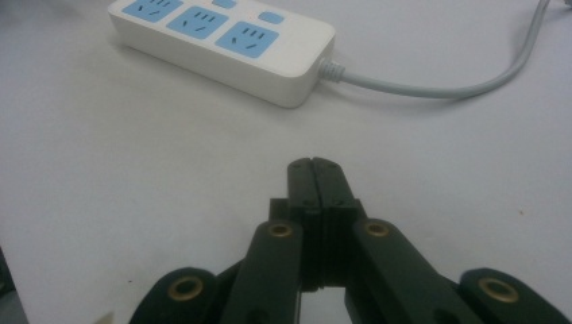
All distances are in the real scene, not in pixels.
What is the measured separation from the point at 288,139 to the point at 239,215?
0.060 m

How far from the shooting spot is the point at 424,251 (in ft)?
0.513

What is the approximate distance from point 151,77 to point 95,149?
70mm

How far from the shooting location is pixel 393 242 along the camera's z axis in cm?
6.8

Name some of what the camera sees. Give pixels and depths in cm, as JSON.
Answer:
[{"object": "strip", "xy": [223, 46], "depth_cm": 19.9}]

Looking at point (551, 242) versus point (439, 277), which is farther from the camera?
point (551, 242)

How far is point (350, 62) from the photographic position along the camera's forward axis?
24.1 centimetres

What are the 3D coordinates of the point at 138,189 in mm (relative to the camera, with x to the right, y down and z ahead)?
(-85, 16, 169)

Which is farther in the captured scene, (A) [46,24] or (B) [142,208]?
(A) [46,24]

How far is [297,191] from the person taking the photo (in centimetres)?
9.0

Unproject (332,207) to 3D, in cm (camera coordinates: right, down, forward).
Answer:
(1.3, 1.3, 8.1)

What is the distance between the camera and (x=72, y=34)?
0.811 ft

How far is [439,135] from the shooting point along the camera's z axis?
20.2 cm

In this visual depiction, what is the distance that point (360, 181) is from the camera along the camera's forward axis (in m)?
0.179

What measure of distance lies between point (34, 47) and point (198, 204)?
20.4cm

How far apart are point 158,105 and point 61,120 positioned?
6.3 cm

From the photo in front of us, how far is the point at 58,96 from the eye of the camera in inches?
8.14

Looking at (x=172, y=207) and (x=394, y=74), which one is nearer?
(x=172, y=207)
